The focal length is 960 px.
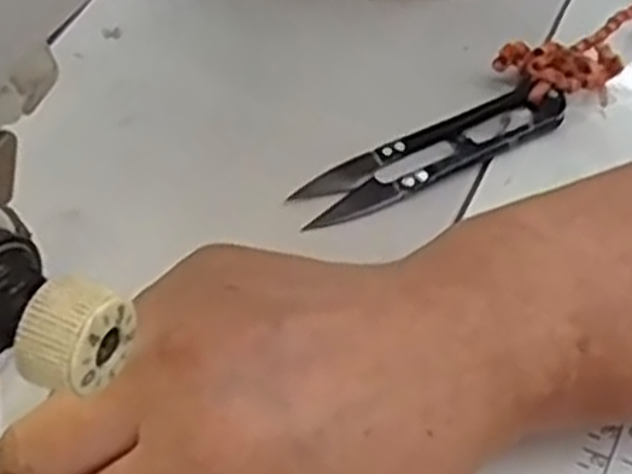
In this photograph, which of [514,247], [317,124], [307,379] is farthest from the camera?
[317,124]

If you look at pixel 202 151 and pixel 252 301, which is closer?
pixel 252 301

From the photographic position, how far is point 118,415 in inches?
9.21

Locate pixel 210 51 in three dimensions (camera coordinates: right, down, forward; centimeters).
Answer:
(-4.0, -7.2, 37.9)

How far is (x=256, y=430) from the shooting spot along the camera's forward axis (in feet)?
0.729

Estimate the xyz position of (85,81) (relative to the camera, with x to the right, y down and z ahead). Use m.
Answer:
(-0.088, -0.059, 0.377)

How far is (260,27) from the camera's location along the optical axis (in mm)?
383

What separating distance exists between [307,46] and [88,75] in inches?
3.34

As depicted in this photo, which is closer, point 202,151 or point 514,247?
point 514,247

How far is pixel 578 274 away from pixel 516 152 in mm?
99

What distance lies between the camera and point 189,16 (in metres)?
0.389

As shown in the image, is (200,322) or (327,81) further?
(327,81)

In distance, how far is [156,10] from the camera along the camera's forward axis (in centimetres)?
39.1

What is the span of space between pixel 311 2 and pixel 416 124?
8.0 centimetres

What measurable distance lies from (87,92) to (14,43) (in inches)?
8.33

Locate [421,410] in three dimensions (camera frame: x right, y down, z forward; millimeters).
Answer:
(26, 43, 235)

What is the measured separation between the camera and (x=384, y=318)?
248 mm

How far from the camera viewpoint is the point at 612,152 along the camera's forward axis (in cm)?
34.3

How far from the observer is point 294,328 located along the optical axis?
24.2 cm

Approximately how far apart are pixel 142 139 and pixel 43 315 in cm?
21.1

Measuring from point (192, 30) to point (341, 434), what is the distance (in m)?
0.210

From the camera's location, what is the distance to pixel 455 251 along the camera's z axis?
260 mm

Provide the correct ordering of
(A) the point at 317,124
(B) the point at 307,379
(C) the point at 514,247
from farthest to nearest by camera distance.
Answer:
(A) the point at 317,124 → (C) the point at 514,247 → (B) the point at 307,379
